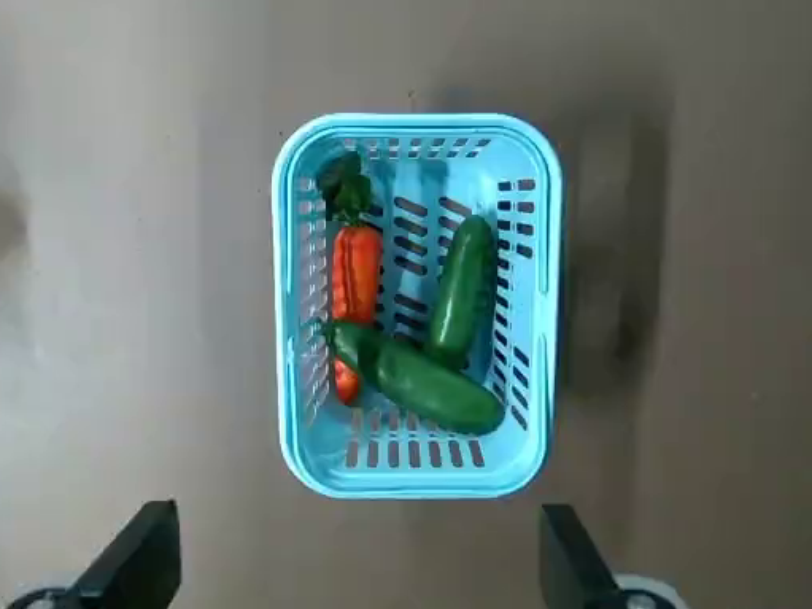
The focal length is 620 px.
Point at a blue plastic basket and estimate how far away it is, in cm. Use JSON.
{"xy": [436, 167], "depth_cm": 56.6}
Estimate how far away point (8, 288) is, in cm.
57.9
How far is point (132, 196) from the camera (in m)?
0.566
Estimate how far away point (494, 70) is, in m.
0.552
